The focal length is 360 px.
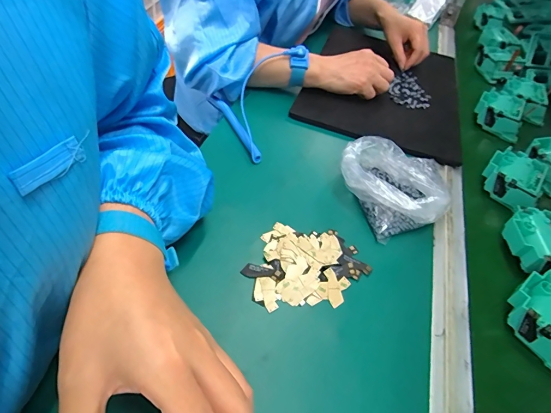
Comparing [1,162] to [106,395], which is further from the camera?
[106,395]

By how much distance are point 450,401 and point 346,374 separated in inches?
3.50

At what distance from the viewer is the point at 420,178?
42.1cm

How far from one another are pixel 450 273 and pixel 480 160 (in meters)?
0.315

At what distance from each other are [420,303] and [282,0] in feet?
1.523

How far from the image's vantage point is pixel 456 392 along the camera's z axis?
299 mm

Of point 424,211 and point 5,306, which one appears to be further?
point 424,211

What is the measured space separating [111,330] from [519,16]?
1.350 meters

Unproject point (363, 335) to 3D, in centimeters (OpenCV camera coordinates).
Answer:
(7.9, 11.6, 31.9)

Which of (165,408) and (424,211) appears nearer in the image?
(165,408)

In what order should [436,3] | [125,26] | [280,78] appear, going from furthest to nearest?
[436,3] > [280,78] > [125,26]

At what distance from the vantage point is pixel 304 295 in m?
0.332

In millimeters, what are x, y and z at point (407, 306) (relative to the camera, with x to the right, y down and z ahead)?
(129, 97, 346)

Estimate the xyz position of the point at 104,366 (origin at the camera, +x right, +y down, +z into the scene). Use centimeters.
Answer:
(-9.0, 8.4, 18.7)

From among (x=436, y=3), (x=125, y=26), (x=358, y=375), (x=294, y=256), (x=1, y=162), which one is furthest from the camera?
(x=436, y=3)

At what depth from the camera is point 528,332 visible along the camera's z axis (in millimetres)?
328

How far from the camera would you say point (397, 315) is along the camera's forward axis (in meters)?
0.339

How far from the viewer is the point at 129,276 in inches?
8.50

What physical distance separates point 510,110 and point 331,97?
0.982 ft

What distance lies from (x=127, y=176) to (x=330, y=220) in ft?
0.734

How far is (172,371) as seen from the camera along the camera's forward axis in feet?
0.607

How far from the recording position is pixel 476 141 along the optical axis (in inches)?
24.02

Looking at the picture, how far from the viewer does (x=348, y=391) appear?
0.289m
